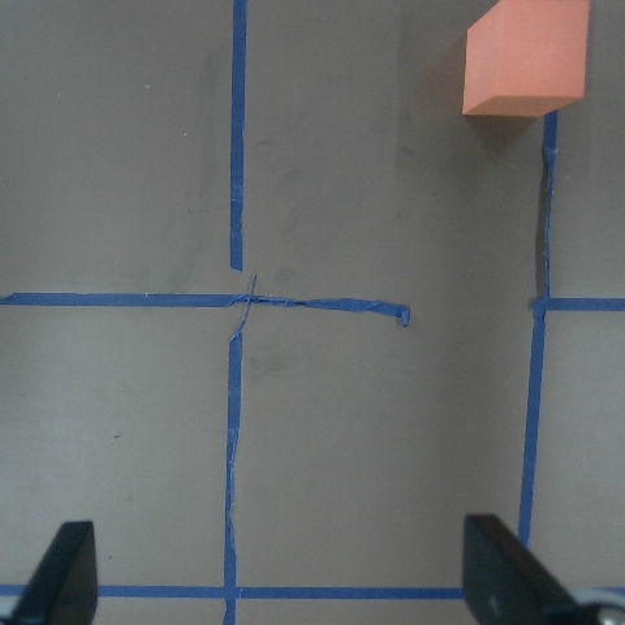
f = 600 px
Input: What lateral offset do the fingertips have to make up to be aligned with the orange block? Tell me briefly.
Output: About 0.182 meters to the right, I think.
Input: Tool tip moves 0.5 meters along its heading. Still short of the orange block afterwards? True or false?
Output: false
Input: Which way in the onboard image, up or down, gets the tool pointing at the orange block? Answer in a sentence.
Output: Shift up.
